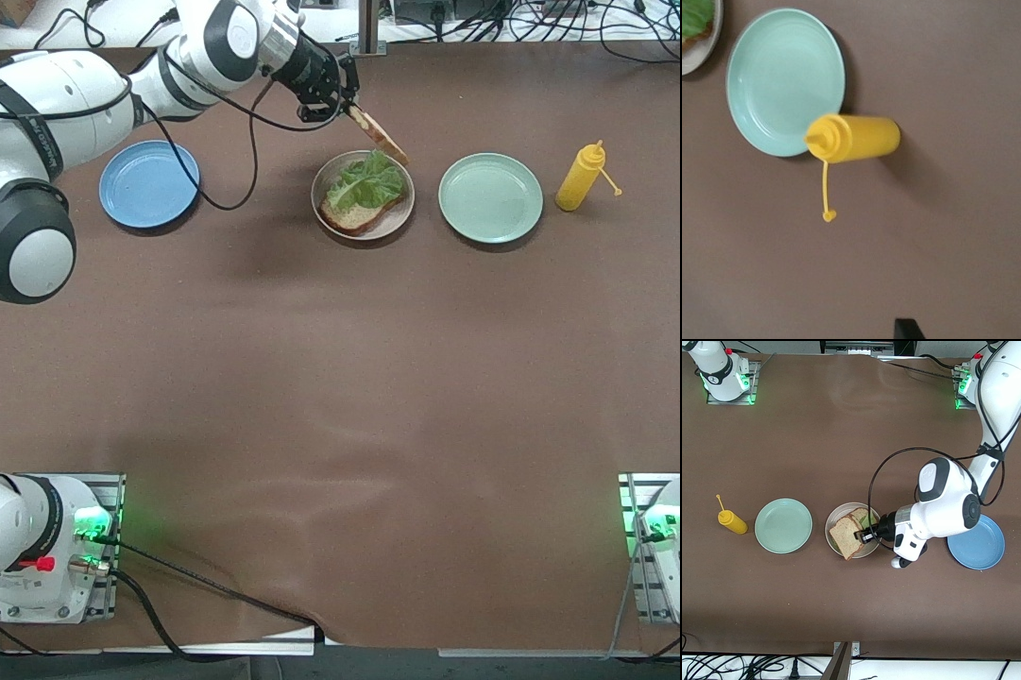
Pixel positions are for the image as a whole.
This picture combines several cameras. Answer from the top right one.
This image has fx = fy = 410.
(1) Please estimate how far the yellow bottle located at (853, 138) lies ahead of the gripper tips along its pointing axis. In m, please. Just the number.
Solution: 0.240
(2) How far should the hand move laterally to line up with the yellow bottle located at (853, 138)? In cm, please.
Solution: right 6.0
